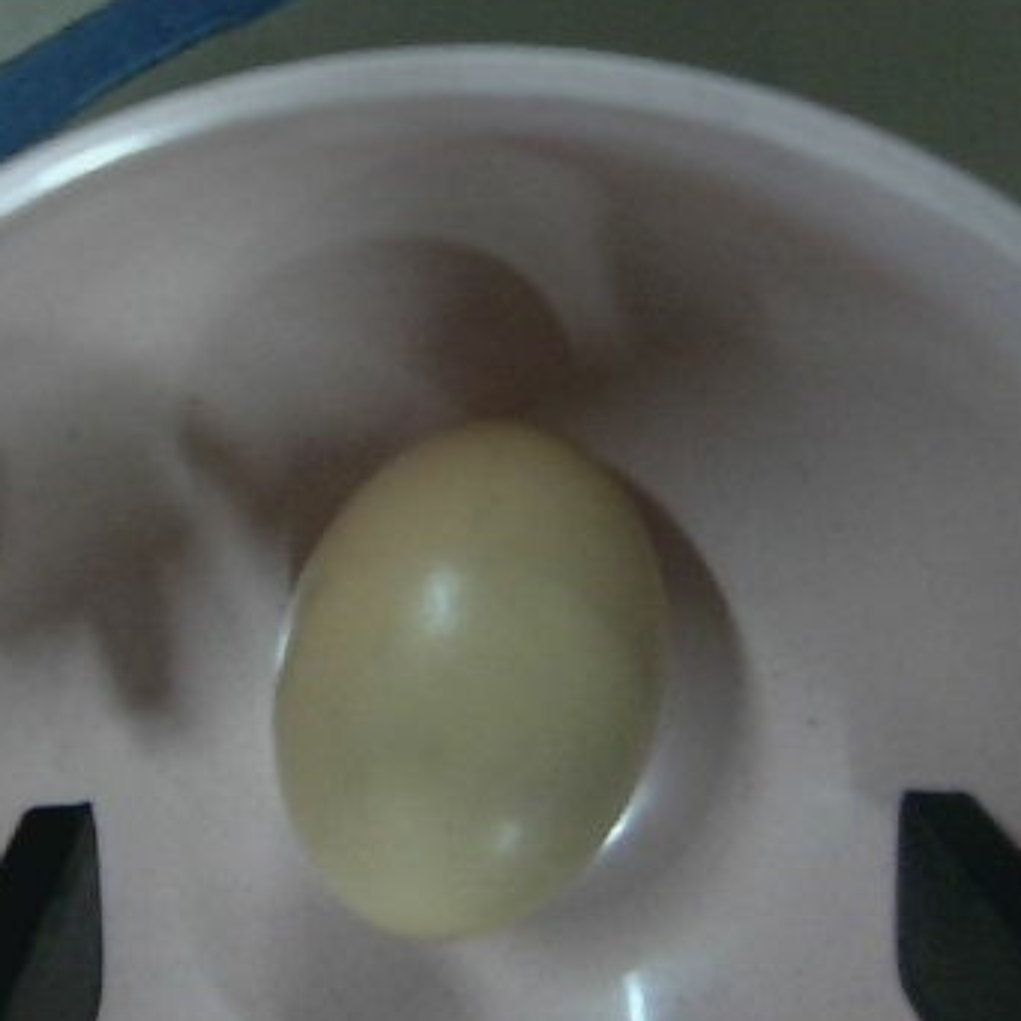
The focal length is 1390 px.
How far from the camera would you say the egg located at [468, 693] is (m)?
about 0.145 meters
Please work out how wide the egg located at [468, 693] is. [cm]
about 4.2 centimeters
